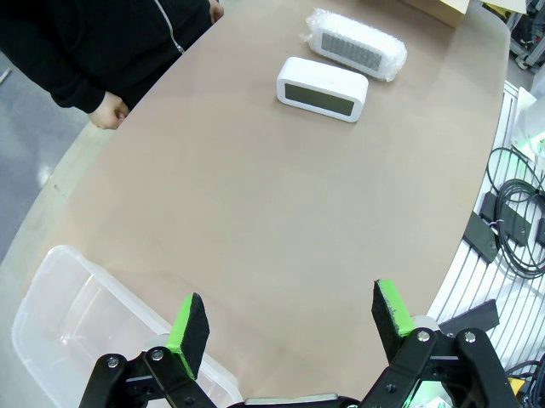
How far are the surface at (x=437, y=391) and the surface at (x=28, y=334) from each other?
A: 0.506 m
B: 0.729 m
B
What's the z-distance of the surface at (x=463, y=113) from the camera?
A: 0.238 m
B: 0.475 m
B
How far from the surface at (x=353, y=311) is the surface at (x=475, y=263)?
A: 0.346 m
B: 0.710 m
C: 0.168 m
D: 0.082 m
A
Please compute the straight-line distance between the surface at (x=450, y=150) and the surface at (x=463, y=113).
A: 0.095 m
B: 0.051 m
A
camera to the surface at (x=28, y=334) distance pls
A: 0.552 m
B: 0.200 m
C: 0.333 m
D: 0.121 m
C
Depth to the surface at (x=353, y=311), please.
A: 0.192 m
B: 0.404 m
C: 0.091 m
B
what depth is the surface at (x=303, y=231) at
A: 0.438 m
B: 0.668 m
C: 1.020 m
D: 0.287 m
A
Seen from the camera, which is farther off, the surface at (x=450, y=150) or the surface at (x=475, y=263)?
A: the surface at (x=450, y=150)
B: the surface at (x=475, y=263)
B
